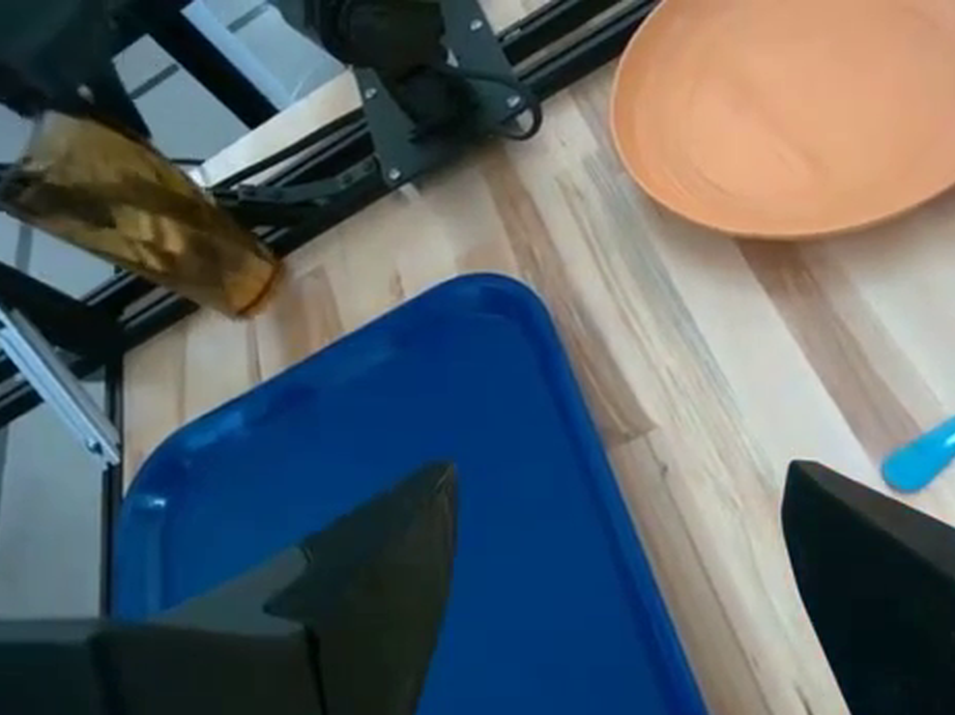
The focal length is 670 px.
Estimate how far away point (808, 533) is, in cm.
9.5
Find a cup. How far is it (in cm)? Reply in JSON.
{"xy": [137, 208], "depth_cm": 44.6}
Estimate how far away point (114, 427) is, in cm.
56.1
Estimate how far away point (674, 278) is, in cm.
42.4
